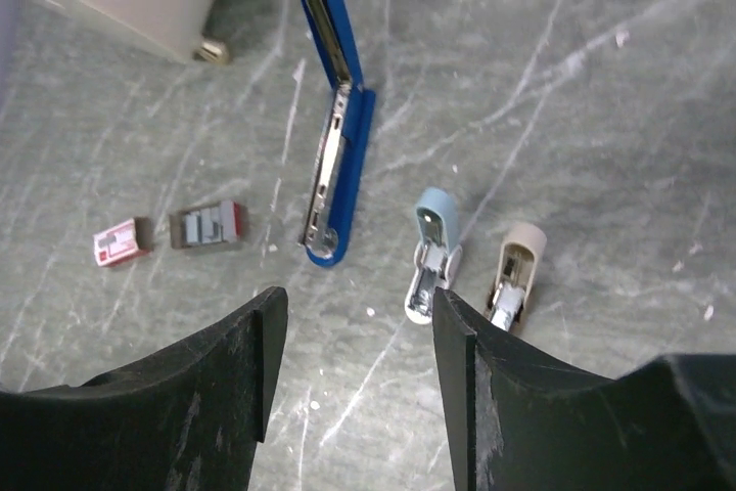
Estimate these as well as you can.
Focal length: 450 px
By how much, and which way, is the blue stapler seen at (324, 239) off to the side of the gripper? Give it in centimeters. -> 3.8 centimeters left.
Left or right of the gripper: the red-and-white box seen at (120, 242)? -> Left.
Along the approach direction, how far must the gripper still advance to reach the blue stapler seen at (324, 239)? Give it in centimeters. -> About 15.7 centimeters.
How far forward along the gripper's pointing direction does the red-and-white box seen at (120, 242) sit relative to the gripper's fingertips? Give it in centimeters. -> About 22.0 centimeters.
